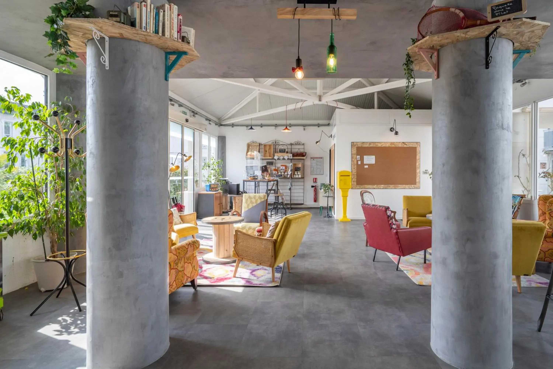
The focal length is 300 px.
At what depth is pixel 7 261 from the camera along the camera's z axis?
11.6ft

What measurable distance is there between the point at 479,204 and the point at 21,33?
4499 millimetres

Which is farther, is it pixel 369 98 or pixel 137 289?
pixel 369 98

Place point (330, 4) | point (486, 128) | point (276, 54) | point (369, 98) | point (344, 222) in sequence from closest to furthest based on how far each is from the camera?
point (486, 128), point (330, 4), point (276, 54), point (344, 222), point (369, 98)

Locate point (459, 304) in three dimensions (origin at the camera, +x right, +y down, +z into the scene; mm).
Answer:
(1310, 861, 2131)

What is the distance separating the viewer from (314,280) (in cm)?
399

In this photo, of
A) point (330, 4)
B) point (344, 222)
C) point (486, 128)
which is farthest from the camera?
point (344, 222)

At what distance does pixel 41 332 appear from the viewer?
2652 millimetres

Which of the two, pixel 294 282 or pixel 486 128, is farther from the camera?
pixel 294 282

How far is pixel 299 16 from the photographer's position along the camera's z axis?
2.31 metres

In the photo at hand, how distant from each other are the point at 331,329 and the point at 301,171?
952 centimetres

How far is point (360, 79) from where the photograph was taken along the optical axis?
879cm

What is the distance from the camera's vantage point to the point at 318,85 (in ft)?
27.6

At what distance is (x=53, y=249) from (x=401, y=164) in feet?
28.5

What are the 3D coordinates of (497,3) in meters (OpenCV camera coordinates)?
(1.39, -1.14, 1.87)

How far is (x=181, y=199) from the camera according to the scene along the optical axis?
330 inches

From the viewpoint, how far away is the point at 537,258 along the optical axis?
4.06 m

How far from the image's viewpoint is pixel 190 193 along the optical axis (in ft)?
29.1

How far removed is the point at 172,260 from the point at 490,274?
9.10 feet

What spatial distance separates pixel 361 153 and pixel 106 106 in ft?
26.4

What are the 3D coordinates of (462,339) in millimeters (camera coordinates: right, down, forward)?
(1326, 1104, 2125)

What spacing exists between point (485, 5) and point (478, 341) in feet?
7.74
